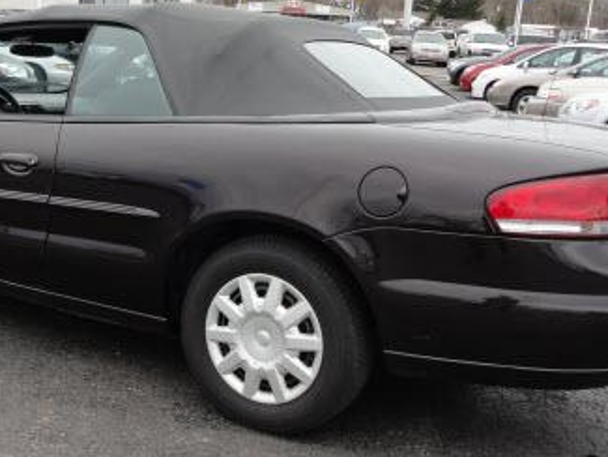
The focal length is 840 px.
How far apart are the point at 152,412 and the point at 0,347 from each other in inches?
37.2

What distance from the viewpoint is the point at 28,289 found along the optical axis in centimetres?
351

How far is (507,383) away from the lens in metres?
2.77

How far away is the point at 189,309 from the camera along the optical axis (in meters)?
3.12

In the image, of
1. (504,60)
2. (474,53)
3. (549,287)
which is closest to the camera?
(549,287)

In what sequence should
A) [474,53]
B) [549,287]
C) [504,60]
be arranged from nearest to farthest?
[549,287]
[504,60]
[474,53]

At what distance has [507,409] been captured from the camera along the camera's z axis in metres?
3.49

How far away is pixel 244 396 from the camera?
3.06 meters

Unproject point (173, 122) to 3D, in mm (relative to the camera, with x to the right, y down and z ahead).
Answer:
(-499, -403, 3146)

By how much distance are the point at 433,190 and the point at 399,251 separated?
8.8 inches

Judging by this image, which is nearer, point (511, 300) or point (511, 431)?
point (511, 300)

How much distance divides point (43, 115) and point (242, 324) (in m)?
1.30

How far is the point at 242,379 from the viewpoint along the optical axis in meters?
3.10

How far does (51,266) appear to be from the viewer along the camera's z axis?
3.39m

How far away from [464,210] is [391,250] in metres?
0.26

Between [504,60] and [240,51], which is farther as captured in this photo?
[504,60]

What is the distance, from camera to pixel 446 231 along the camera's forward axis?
2.69 meters

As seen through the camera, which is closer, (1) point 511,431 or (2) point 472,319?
(2) point 472,319

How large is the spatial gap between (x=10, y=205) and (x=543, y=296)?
215 cm

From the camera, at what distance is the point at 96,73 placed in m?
3.39

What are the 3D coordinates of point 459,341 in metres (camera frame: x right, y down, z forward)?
(0.49, 0.36, 2.74)

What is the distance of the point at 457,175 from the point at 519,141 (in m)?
0.29

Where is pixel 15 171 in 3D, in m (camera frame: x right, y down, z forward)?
(-1.21, -0.24, 3.41)
